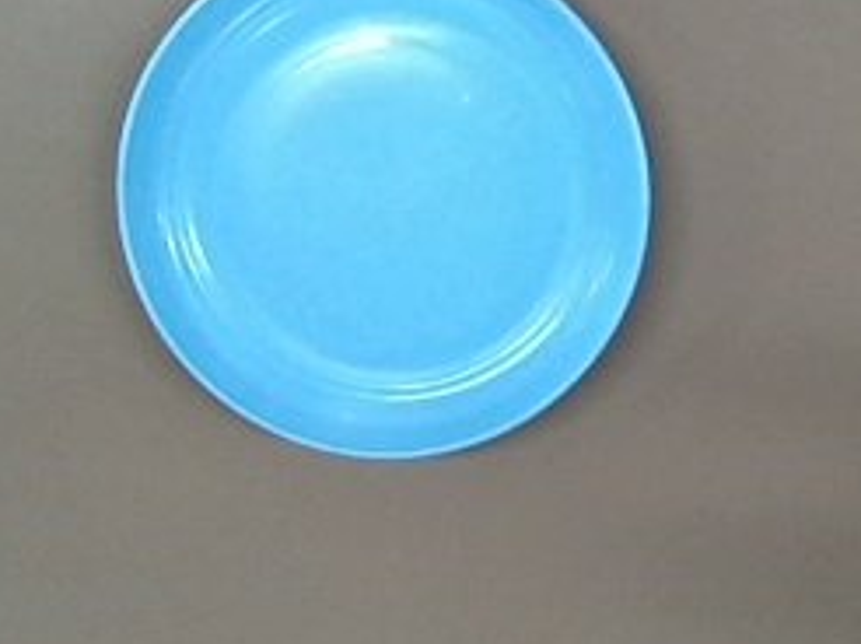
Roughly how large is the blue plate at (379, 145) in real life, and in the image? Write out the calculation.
Real span: about 20.0 cm
Edges: (195, 4), (573, 383)
Apparent span = sqrt((573 - 195)^2 + (383 - 4)^2) = 535 px
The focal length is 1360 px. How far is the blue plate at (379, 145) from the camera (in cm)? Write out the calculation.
Distance = focal length * real span / apparent span = 1360 * 20.0 / 535 = 50.8 cm
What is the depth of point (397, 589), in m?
0.558
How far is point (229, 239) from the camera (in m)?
0.528
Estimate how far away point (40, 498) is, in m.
0.554
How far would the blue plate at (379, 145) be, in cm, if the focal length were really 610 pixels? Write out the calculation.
Distance = focal length * real span / apparent span = 610 * 20.0 / 535 = 22.8 cm
